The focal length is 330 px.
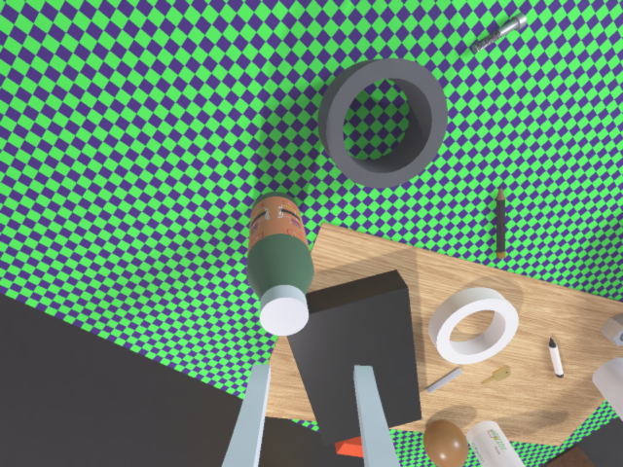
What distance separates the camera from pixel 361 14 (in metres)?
0.278

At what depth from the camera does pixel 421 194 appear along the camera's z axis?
14.17 inches

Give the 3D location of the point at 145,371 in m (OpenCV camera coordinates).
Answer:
(-0.695, 0.576, 1.394)

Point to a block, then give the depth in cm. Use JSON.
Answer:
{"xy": [350, 447], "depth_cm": 50.0}

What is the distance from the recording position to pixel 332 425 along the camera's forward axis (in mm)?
452

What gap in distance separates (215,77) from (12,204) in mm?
225

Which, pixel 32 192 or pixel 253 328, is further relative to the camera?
pixel 253 328

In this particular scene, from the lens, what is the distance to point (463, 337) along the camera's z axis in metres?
0.464

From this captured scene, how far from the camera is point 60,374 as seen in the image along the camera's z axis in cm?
134.3

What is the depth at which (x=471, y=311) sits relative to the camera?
0.411 meters

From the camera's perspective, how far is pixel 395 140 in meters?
0.330

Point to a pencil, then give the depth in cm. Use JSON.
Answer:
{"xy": [500, 224], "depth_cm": 38.0}

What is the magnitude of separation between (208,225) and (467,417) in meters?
0.523

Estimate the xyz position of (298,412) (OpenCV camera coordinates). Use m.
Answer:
(-0.019, 0.262, 0.489)

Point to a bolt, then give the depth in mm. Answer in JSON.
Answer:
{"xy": [500, 32], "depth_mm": 289}

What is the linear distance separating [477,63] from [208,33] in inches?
9.44

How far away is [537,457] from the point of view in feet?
2.117

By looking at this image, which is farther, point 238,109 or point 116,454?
point 116,454

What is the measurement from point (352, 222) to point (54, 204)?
29.2 centimetres

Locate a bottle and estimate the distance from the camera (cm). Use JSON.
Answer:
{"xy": [279, 263], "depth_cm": 22.6}

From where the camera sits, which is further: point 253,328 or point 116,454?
point 116,454

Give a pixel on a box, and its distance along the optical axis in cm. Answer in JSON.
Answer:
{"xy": [358, 338], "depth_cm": 38.6}
